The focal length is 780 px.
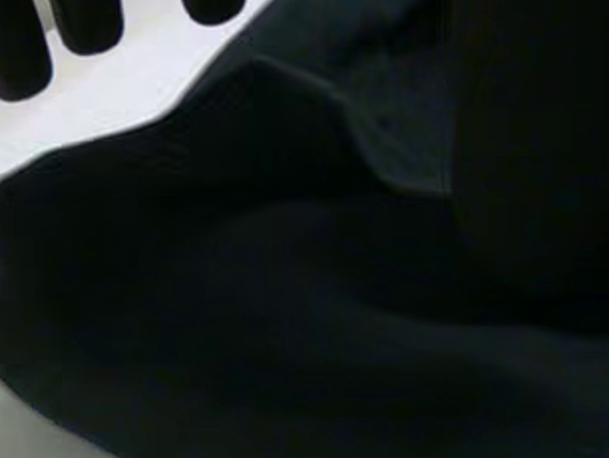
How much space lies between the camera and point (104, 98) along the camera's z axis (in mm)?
353

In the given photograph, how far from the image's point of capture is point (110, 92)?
35.5 cm

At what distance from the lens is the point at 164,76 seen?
34.3 centimetres

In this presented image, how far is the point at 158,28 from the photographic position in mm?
427
